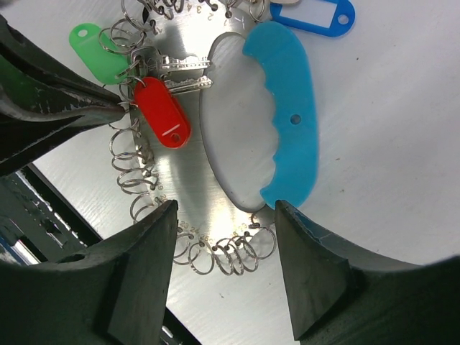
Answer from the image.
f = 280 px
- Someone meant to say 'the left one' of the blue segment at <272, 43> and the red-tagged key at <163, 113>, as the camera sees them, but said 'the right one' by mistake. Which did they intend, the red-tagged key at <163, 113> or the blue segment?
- The red-tagged key
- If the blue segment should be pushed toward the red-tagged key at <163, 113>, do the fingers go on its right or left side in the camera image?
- Right
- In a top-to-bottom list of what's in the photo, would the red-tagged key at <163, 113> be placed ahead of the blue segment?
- No
